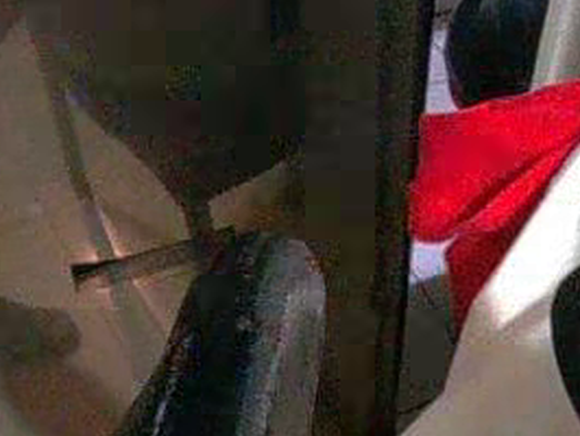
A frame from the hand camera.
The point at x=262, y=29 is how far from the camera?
approx. 42.0 cm

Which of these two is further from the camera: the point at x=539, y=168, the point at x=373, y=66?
the point at x=373, y=66

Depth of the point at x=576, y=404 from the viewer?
approx. 9.7 cm

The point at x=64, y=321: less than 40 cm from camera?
no

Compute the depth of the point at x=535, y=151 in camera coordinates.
approx. 21.6 cm

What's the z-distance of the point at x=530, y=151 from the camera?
approx. 21.7 cm

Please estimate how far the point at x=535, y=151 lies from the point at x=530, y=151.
approx. 0.1 cm

